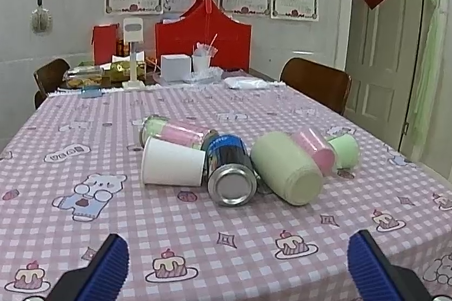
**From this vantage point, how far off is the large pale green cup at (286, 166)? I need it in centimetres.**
About 44.9 centimetres.

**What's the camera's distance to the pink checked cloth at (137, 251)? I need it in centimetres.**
About 35.2 centimetres.

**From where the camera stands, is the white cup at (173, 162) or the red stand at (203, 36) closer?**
The white cup.

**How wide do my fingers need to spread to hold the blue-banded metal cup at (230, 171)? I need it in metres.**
About 0.060 metres.

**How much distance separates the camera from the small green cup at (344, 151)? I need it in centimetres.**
About 55.1 centimetres.

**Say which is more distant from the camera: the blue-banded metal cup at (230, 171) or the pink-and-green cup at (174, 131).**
The pink-and-green cup.

